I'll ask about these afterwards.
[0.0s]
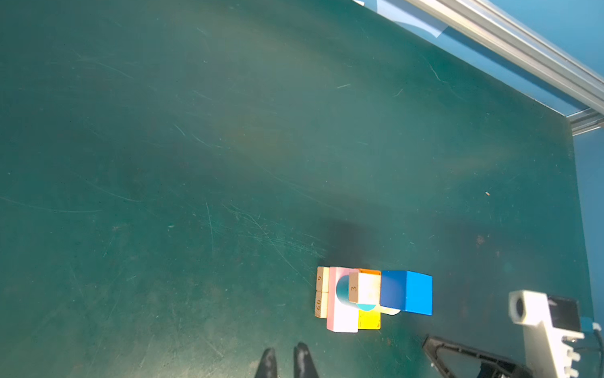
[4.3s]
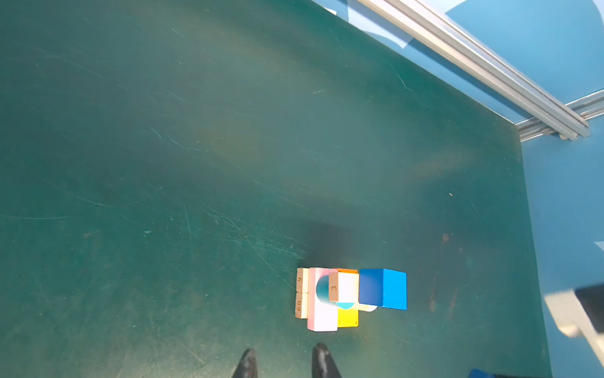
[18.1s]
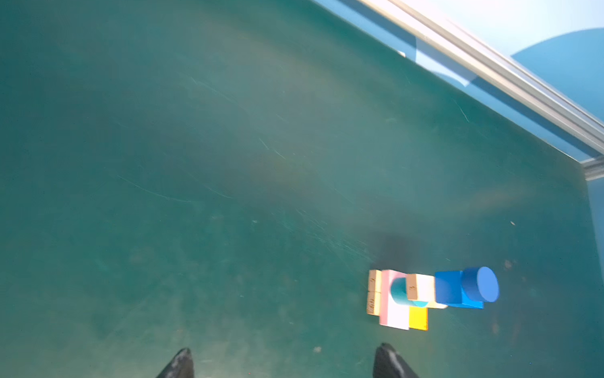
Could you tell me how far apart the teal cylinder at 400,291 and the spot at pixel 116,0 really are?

444 mm

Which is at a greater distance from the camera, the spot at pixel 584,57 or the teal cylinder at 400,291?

The spot at pixel 584,57

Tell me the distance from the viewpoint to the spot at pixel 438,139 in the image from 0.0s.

432 mm

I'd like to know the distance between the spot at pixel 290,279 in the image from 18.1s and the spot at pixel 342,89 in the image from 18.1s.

266 mm

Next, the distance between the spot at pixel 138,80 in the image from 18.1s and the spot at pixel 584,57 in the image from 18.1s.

664 mm

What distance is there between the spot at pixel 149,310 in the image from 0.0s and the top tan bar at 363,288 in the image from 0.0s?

189 mm

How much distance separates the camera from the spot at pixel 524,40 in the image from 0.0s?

411 mm

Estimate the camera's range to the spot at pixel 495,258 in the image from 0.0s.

436 mm

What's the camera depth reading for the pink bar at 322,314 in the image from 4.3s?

279 mm

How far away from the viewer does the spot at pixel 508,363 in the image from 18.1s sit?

412 mm

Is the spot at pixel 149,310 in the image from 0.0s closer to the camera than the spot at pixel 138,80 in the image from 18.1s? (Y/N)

Y

